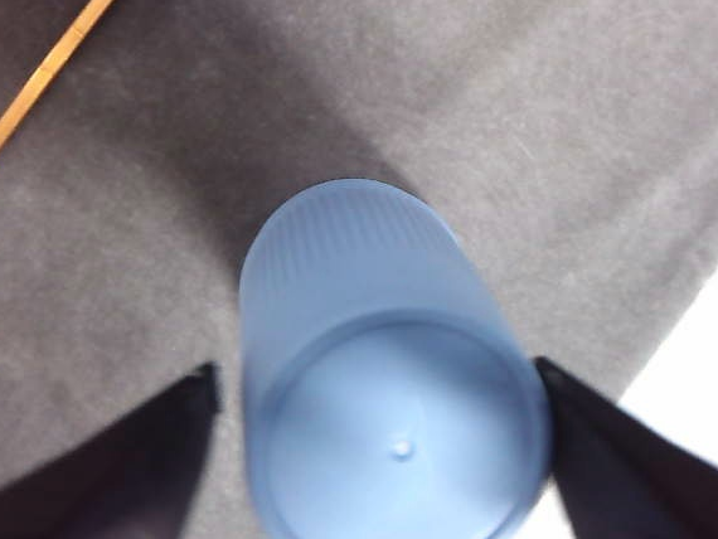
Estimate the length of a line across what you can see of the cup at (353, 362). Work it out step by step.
Real size ≈ 5.6 cm
Opposite edges: (244, 367), (523, 355)
Apparent size = √((523 − 244)² + (367 − 355)²) = 279 px
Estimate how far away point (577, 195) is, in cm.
23.6
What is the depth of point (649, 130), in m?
0.236
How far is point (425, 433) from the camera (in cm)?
10.2
